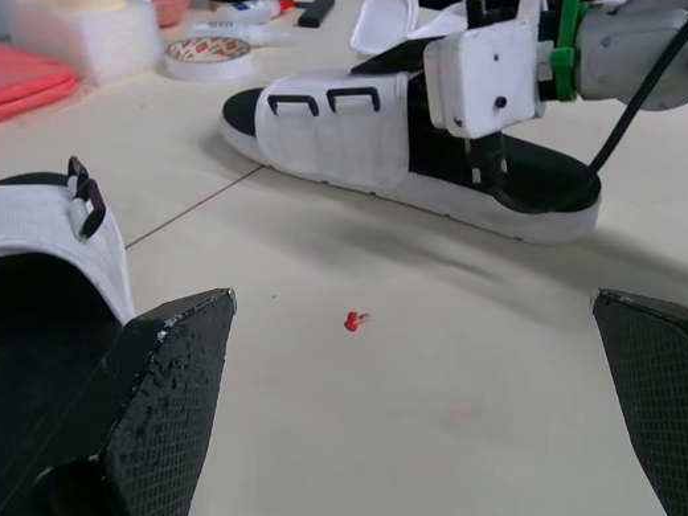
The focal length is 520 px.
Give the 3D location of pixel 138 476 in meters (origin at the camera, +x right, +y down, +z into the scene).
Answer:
(-0.024, 0.026, 0.061)

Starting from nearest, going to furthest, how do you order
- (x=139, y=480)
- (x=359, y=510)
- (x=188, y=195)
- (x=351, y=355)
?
(x=139, y=480)
(x=359, y=510)
(x=351, y=355)
(x=188, y=195)

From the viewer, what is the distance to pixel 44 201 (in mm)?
219

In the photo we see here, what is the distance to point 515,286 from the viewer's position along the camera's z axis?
26.6 centimetres

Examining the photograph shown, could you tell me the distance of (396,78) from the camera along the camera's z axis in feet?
0.981

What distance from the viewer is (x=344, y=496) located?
0.578 feet

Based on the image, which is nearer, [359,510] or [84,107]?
[359,510]

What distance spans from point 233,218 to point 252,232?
0.057 ft

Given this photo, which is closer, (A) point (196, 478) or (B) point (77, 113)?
(A) point (196, 478)

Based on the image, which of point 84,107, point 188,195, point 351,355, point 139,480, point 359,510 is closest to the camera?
point 139,480

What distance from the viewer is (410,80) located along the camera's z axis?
299 millimetres

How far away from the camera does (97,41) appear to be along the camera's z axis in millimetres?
462

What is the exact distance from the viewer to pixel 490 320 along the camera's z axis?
0.247 metres

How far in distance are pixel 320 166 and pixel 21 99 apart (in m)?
0.261

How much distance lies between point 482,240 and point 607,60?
0.368 feet

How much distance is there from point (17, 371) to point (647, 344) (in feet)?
0.679

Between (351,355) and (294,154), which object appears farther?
(294,154)

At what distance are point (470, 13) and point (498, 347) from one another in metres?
0.171

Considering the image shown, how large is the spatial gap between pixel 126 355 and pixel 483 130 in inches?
8.39

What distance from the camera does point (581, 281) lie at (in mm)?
271

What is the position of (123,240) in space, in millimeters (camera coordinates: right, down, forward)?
(-119, -10, 287)

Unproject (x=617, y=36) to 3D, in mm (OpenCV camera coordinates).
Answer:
(133, -108, 245)

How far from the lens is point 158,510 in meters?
0.066
